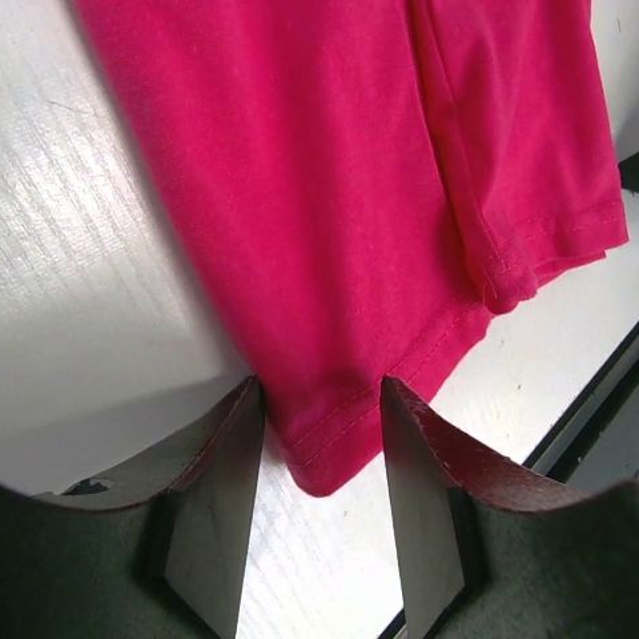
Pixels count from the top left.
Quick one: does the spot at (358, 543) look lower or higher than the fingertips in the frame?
Lower
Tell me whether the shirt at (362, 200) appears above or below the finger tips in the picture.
Above
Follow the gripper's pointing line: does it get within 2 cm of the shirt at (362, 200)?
No
